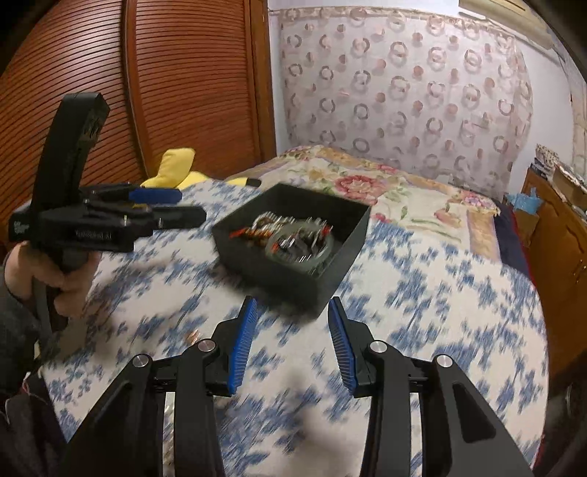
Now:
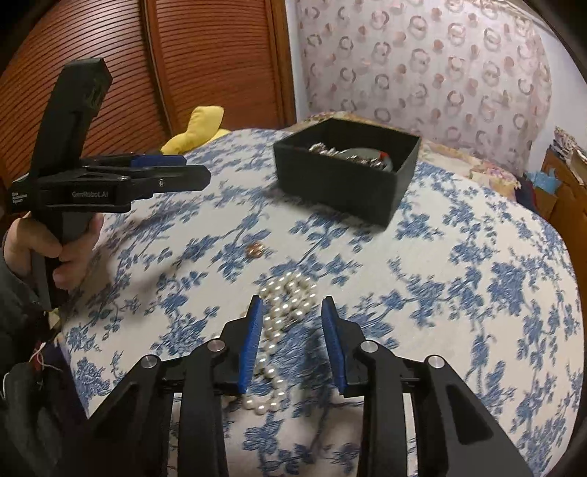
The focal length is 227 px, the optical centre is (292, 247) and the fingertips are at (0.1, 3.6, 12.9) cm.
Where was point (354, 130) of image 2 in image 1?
[304, 197]
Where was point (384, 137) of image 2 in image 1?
[332, 205]
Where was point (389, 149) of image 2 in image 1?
[337, 218]
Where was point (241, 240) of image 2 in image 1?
[182, 325]
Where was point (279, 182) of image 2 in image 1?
[221, 261]
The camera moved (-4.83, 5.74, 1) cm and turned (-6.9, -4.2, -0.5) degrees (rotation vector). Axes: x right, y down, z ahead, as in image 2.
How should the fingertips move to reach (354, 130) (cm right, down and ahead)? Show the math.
Same point in image 1: (304, 197)
Lens distortion: too large to triangulate
Estimated depth ≈ 26.5 cm
Right of the camera ≈ 8.2 cm
Down from the camera ≈ -15.6 cm
Offset = (right, down, depth) - fingertips = (8.2, -15.6, 26.5) - (0.1, 3.6, 12.9) = (8.1, -19.2, 13.6) cm
Between the fingers? no
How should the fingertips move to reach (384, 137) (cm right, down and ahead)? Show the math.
Same point in image 1: (332, 205)
Lens distortion: too large to triangulate
Estimated depth ≈ 24.4 cm
Right of the camera ≈ 11.6 cm
Down from the camera ≈ -13.9 cm
Offset = (right, down, depth) - fingertips = (11.6, -13.9, 24.4) - (0.1, 3.6, 12.9) = (11.5, -17.5, 11.5) cm
Between the fingers? no
